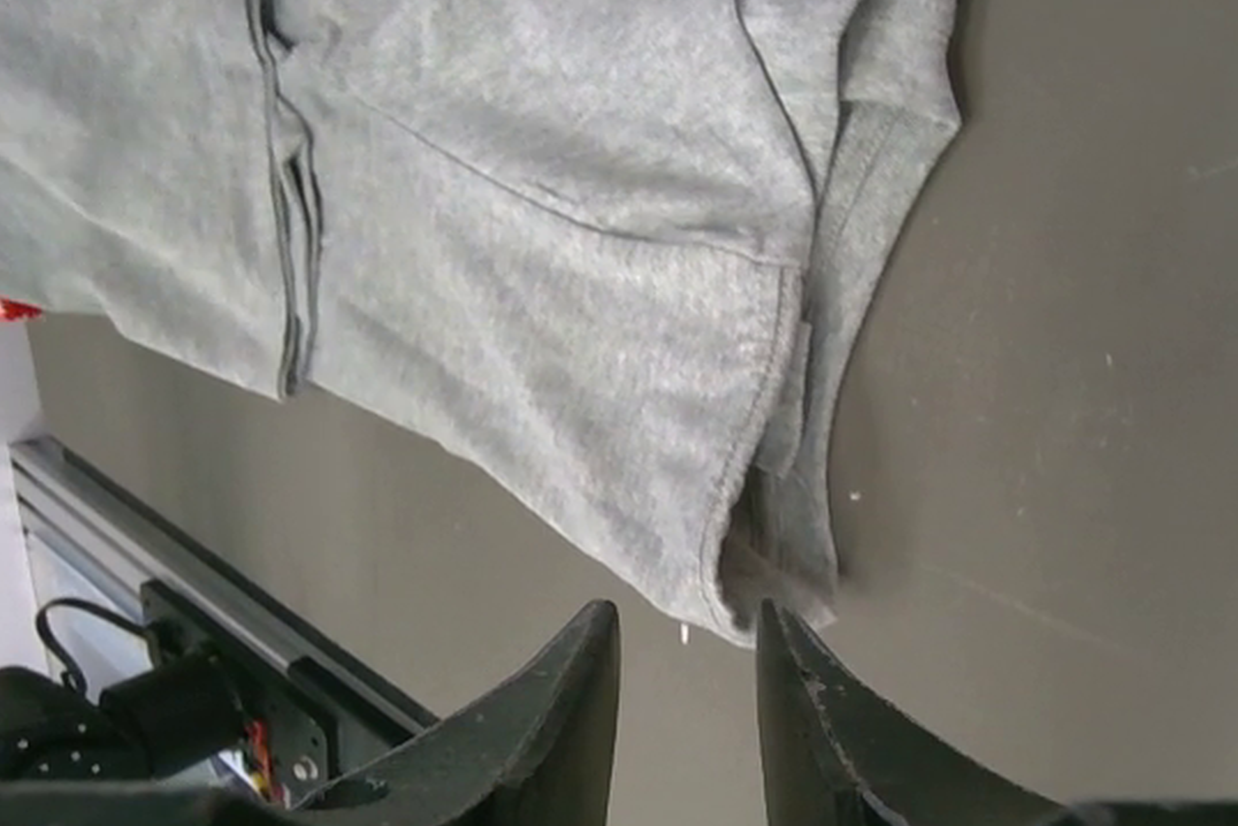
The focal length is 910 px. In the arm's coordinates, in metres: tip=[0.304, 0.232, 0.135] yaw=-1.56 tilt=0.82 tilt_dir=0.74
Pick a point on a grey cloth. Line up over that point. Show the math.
Grey cloth: at (558, 199)
Spot straight below the gripper: (944, 469)
Offset right in the image ≈ -0.120 m
Offset up in the image ≈ 0.068 m
Image right, in the arm's axes = (cos(yaw), sin(yaw)) = (cos(-1.56), sin(-1.56)) = (0.011, -1.000)
Image up, in the arm's axes = (-sin(yaw), cos(yaw)) = (1.000, 0.011)
Move = offset right × image right + offset up × image up = -0.120 × (0.011, -1.000) + 0.068 × (1.000, 0.011) = (0.067, 0.121) m
Target = tip + move = (0.304, 0.232) + (0.067, 0.121) = (0.371, 0.353) m
Length of the move = √(0.067² + 0.121²) = 0.138 m
Lined up already (within 0.02 m)? 0.138 ≥ 0.02, so no
